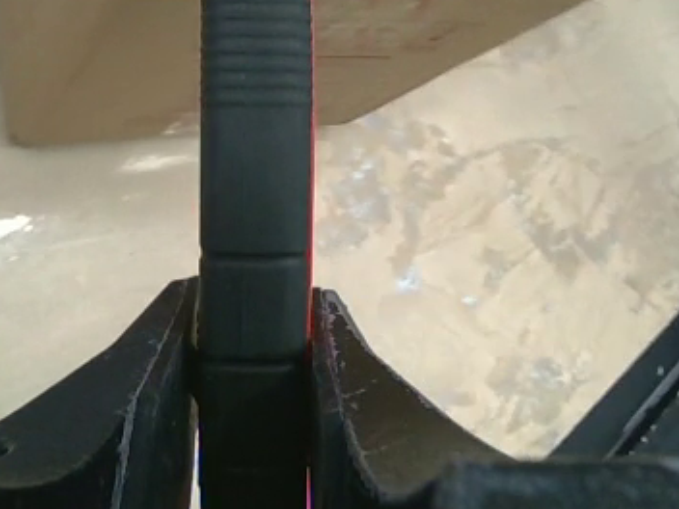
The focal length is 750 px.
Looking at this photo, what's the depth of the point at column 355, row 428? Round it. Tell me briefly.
It's about 0.08 metres away.

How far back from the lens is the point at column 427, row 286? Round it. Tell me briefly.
Looks like 0.45 metres.

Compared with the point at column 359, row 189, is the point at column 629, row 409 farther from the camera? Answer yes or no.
yes

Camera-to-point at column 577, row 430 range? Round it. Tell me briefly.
Maybe 0.50 metres.

